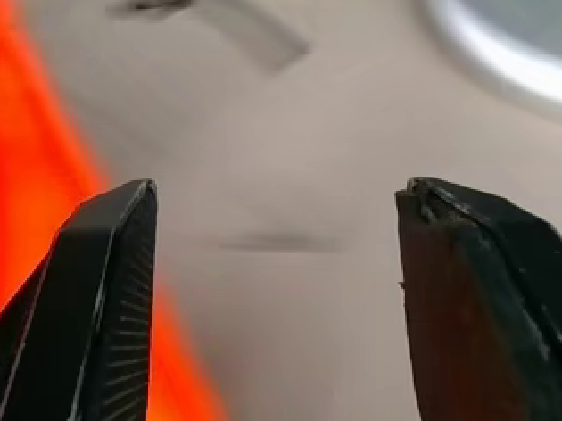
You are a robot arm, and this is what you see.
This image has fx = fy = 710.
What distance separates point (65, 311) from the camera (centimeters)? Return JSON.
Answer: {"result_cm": 6.7}
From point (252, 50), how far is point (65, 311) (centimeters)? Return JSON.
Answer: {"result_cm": 34.2}
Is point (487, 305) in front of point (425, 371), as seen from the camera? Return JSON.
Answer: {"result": true}
